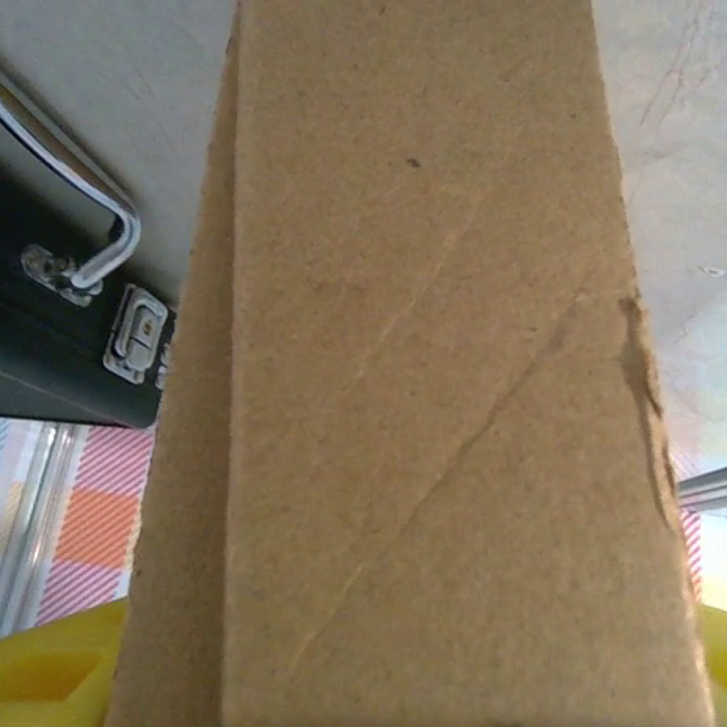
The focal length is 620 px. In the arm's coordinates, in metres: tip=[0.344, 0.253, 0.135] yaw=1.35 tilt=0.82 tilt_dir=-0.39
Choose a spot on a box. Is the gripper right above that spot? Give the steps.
Box: at (409, 547)
Spot straight below the gripper: (488, 1)
Gap right in the image ≈ 0.001 m
Gap up in the image ≈ 0.038 m (as if seen from straight overhead; perspective puts the point's pixel below the landing spot)
Image right, in the arm's axes = (cos(yaw), sin(yaw)) = (cos(1.35), sin(1.35)) = (0.219, 0.976)
Image up, in the arm's axes = (-sin(yaw), cos(yaw)) = (-0.976, 0.219)
Move = gap right × image right + gap up × image up = 0.001 × (0.219, 0.976) + 0.038 × (-0.976, 0.219) = (-0.037, 0.009) m
New position = tip + move = (0.344, 0.253) + (-0.037, 0.009) = (0.307, 0.262) m
Length of the move = √((-0.037)² + 0.009²) = 0.038 m
Lined up (within 0.02 m)? 0.038 ≥ 0.02, so no
